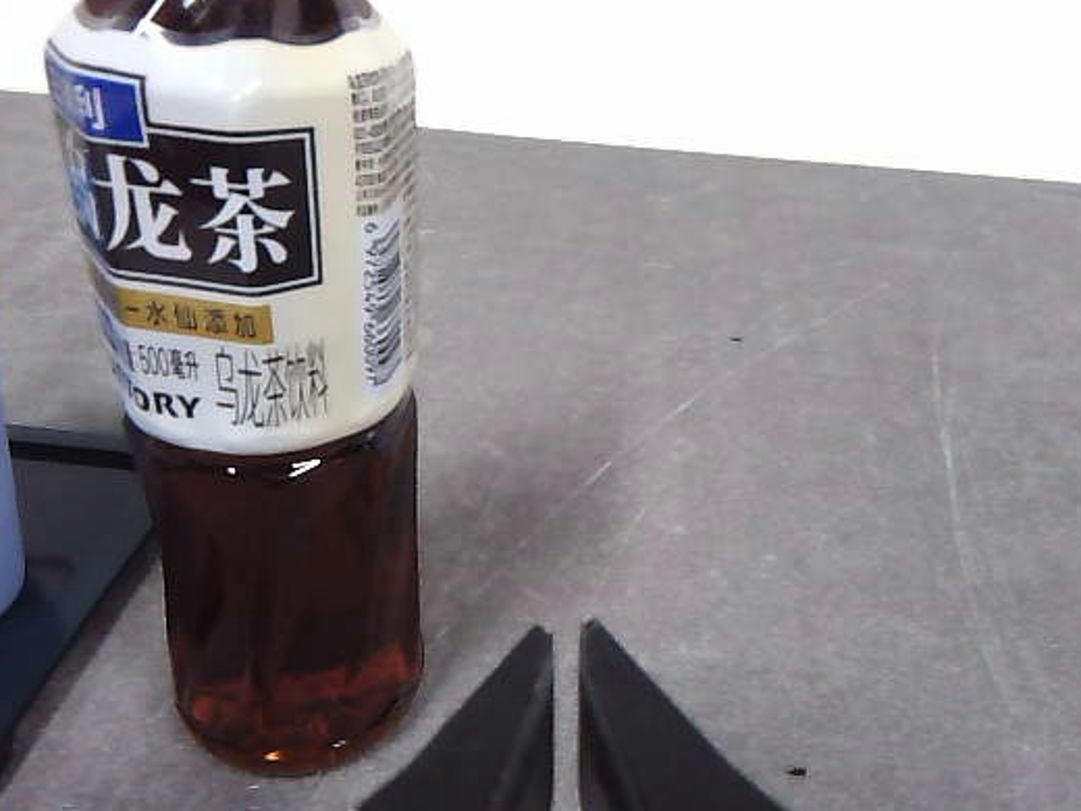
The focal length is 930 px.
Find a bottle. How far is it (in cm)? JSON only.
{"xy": [233, 92], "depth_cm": 14.6}
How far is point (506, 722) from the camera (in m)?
0.093
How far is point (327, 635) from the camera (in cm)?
21.5
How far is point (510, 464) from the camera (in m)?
0.350
